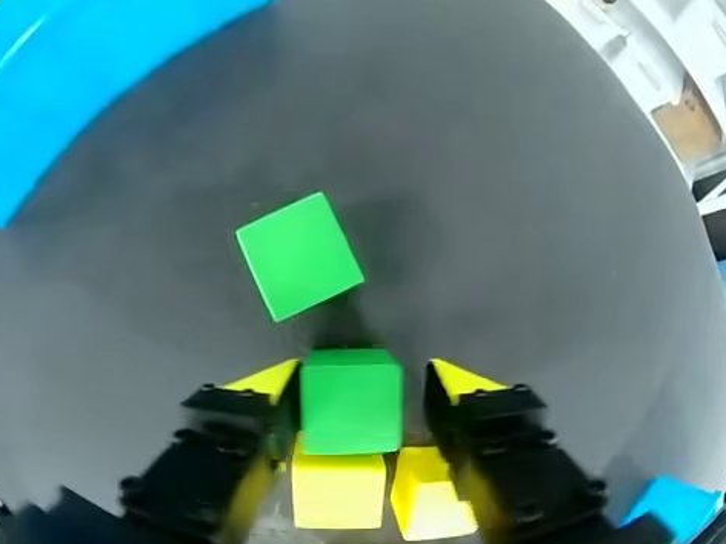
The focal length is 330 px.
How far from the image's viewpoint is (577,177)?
0.13 meters

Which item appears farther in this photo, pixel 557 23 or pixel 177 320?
pixel 557 23

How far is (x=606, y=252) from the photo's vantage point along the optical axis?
0.411 ft

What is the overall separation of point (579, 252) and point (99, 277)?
0.21 metres

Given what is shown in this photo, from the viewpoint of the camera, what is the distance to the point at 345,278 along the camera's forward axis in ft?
0.30

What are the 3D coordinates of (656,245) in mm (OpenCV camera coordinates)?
(166, -11, 128)

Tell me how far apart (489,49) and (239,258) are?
0.15 metres

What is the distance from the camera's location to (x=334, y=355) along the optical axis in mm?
102

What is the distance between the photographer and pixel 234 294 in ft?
0.37

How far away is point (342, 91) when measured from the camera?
12.1 centimetres

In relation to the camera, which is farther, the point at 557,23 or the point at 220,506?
the point at 557,23

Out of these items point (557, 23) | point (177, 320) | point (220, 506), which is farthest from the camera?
point (557, 23)

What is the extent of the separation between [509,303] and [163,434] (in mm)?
155

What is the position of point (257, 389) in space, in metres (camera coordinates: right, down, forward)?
(-0.028, 0.031, 0.079)

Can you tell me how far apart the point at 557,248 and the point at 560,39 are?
0.14 meters

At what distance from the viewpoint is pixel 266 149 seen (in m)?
0.12

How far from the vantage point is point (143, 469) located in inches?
4.11
